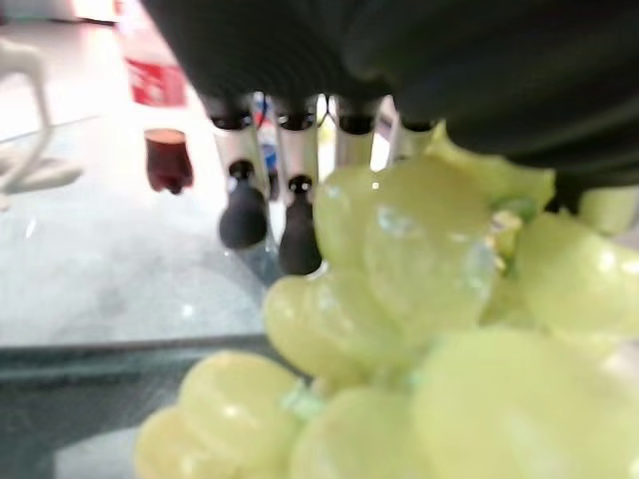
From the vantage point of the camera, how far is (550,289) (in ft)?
0.26

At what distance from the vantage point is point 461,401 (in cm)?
5.3

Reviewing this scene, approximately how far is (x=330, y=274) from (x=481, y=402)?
38 millimetres

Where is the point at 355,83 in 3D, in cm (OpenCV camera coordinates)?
(0.7, -4.3, 7.7)

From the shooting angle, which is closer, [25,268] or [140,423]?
[140,423]

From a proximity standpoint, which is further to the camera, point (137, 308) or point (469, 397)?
point (137, 308)

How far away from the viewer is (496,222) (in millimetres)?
85

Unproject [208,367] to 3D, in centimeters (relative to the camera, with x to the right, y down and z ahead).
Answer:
(-3.1, 2.8, 8.0)

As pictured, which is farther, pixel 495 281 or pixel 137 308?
pixel 137 308

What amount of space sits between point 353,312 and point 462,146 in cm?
4.1

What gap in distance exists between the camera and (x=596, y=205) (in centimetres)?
7.9

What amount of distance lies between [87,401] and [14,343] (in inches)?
3.00

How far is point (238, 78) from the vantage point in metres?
0.08

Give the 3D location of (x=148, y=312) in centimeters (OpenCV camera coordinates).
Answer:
(-15.9, 4.9, 27.7)

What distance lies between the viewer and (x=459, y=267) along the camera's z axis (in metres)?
0.07

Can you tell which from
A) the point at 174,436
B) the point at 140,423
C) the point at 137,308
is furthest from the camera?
the point at 137,308

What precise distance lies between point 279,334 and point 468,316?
0.04 metres

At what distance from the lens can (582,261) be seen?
75mm

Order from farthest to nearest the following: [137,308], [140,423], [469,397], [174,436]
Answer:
[137,308] → [140,423] → [174,436] → [469,397]

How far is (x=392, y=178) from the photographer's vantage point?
2.60 inches

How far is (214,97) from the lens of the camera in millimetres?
89

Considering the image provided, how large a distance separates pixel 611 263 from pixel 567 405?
0.03 m
